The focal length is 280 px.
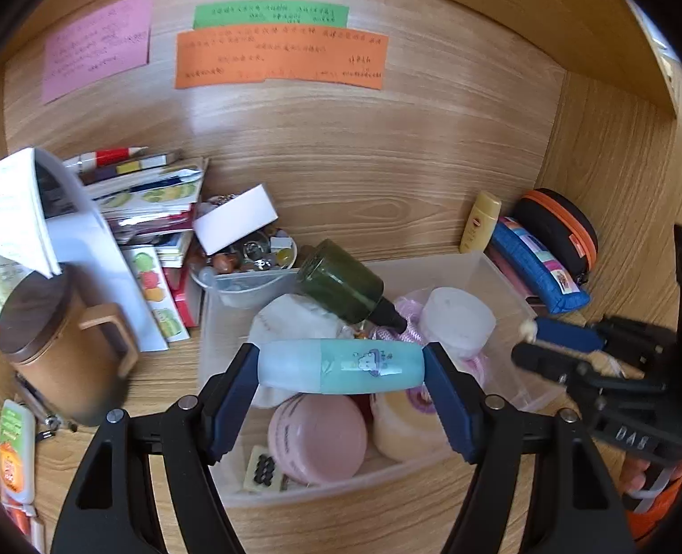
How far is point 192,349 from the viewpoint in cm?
22.3

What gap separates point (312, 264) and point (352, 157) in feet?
0.548

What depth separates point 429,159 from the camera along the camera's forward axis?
0.306 m

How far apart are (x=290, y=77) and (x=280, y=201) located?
0.136m

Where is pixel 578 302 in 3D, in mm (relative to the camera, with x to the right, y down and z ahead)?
(315, 33, 264)

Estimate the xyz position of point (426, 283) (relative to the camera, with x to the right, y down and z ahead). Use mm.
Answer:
(82, 6, 256)

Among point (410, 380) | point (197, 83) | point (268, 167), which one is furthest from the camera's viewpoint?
point (268, 167)

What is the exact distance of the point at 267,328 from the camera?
163 mm

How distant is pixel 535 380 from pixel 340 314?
22.4 cm

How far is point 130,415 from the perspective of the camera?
6.26 inches

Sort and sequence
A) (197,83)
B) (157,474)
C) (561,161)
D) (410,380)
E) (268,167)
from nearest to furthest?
(410,380) < (157,474) < (197,83) < (268,167) < (561,161)

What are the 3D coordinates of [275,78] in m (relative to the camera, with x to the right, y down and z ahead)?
(-0.062, -0.186, 0.204)

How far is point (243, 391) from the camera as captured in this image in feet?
0.293

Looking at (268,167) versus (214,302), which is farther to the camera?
(268,167)

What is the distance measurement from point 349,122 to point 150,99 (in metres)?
0.207

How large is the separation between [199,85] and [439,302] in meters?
0.293

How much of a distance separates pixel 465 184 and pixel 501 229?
3.26 inches

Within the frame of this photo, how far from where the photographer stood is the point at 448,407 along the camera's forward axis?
8.0 centimetres

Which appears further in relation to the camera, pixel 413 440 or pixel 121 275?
pixel 121 275

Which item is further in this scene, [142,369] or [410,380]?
[142,369]

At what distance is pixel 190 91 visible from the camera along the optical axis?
7.27 inches

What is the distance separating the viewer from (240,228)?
0.218 metres

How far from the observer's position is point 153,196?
6.31 inches
